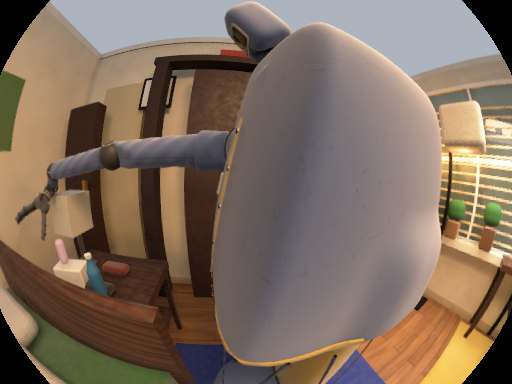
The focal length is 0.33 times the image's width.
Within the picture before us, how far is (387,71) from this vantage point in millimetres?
114

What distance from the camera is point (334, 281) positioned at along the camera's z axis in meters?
0.12

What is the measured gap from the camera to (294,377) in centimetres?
35.1

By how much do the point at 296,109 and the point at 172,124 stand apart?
155.7 cm

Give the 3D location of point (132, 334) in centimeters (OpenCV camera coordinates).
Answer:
(-37.2, 43.0, 28.1)

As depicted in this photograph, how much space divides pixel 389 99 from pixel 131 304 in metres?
0.69

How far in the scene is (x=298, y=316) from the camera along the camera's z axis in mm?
123

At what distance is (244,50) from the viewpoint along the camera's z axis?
0.28 m

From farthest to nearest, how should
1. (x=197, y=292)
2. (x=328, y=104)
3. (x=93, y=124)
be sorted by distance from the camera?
(x=197, y=292)
(x=93, y=124)
(x=328, y=104)

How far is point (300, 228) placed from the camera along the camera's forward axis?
0.11 m

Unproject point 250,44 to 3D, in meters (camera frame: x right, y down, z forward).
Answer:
(-0.011, -0.295, 0.249)

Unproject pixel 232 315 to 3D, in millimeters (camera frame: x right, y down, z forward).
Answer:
(-27, 140, 155)

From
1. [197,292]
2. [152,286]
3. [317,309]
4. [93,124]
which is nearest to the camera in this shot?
[317,309]

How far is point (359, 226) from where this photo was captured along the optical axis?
0.12m

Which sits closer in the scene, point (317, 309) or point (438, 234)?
point (317, 309)

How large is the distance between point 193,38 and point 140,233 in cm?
210.1

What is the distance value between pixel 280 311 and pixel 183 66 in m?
1.73

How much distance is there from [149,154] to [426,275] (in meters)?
0.74

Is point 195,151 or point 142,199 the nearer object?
point 195,151

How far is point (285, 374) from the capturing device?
0.42 m

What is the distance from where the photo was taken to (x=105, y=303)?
0.933 feet

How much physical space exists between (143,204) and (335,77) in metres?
1.44
